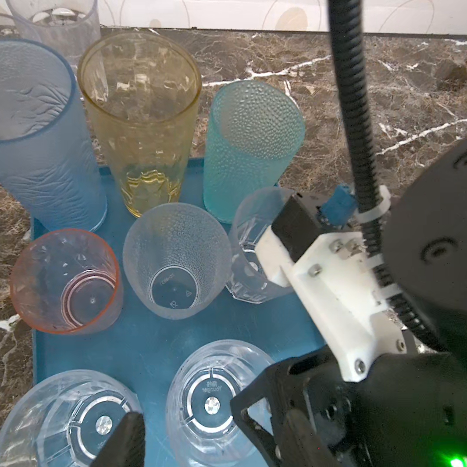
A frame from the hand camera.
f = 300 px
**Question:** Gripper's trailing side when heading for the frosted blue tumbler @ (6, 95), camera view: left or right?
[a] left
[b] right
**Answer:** [b] right

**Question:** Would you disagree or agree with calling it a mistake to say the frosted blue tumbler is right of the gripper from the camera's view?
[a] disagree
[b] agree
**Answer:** [b] agree

